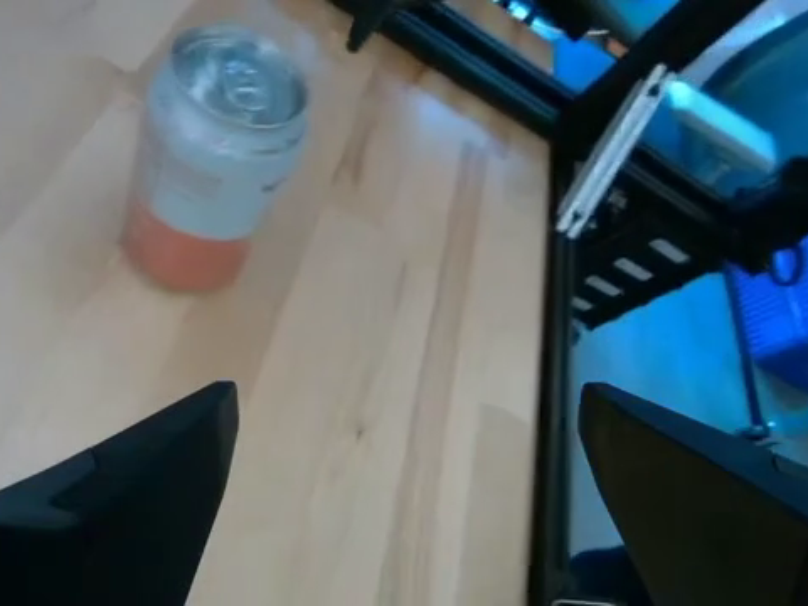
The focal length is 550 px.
<question>Sideways and up-down adjustment to point the claw at the canned beverage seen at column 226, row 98? Answer in centimetres. Roughly is fine. Say it as you would aloud.</question>
<answer>left: six centimetres and up: six centimetres</answer>
<question>How much further along its pointing direction must the tool tip go to reach the level of the canned beverage? Answer in centimetres. Roughly is fine. Say it as you would aloud.</question>
<answer>thirteen centimetres</answer>
